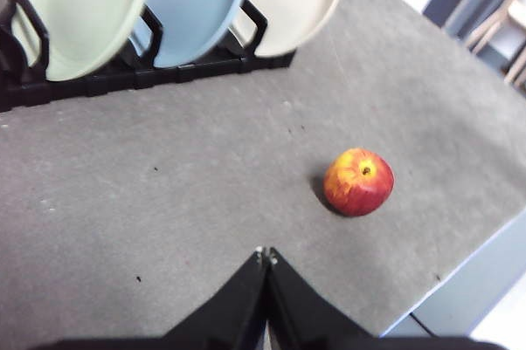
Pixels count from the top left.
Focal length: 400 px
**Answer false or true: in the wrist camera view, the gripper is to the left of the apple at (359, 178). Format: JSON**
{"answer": "true"}

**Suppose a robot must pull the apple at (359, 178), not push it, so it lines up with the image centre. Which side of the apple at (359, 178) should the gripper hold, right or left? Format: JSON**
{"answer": "left"}

